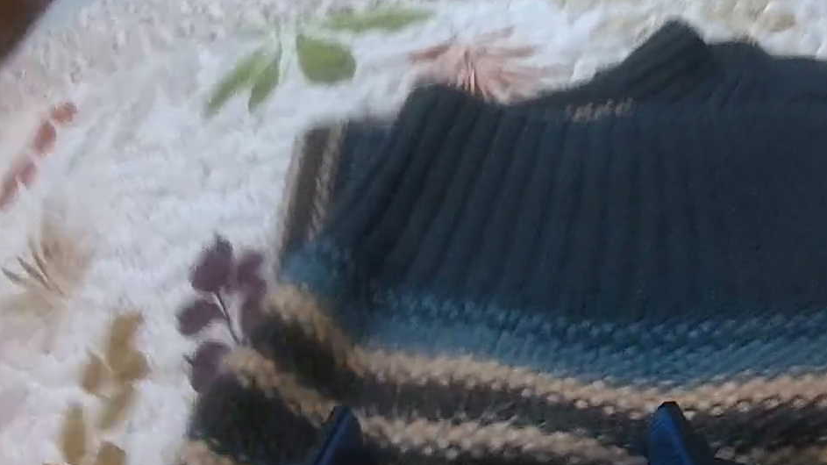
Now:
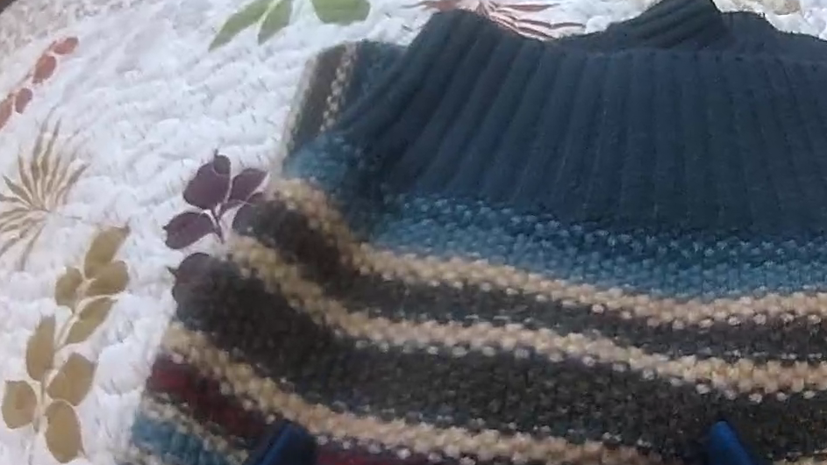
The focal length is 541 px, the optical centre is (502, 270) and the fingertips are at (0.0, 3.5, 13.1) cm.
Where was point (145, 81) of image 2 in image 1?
[143, 155]
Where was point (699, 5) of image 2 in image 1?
[686, 43]
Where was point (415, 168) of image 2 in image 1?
[402, 263]
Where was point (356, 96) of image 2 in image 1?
[343, 186]
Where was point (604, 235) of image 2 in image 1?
[587, 326]
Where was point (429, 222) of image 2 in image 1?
[417, 320]
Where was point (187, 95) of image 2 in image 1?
[184, 170]
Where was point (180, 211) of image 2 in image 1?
[189, 298]
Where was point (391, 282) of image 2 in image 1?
[385, 382]
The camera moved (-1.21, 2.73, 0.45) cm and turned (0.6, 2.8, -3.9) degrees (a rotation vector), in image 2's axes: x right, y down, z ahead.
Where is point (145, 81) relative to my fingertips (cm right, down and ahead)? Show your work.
Same point in image 1: (143, 155)
Lens distortion: too large to triangulate
Estimated depth ≈ 23.2 cm
Right of the camera ≈ -19.3 cm
Down from the camera ≈ -10.3 cm
Offset = (right, down, depth) - fingertips = (-19.3, -10.3, 23.2) - (0.0, 3.5, 13.1) = (-19.3, -13.8, 10.1) cm
Between the fingers? no
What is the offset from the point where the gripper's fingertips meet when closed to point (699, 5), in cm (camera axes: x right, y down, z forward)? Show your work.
Same point in image 1: (686, 43)
Lens distortion: too large to triangulate
Estimated depth ≈ 21.6 cm
Right of the camera ≈ 9.1 cm
Down from the camera ≈ -12.2 cm
Offset = (right, down, depth) - fingertips = (9.1, -12.2, 21.6) - (0.0, 3.5, 13.1) = (9.1, -15.7, 8.5) cm
Between the fingers? no
